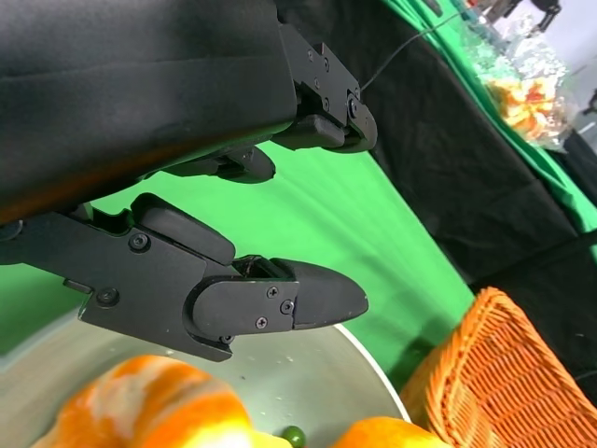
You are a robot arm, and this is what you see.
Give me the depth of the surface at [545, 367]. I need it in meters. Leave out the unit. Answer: 0.338
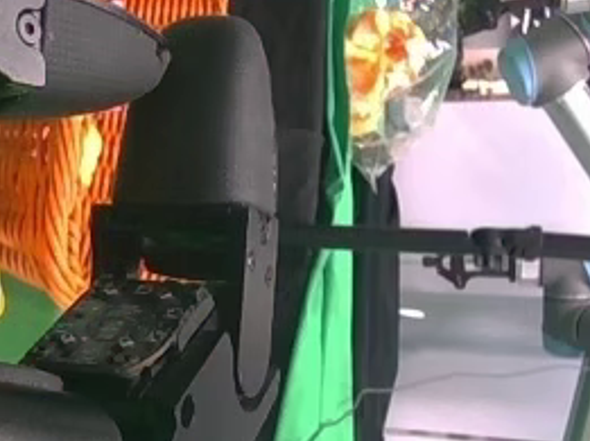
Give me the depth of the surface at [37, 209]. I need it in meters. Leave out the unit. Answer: 0.322
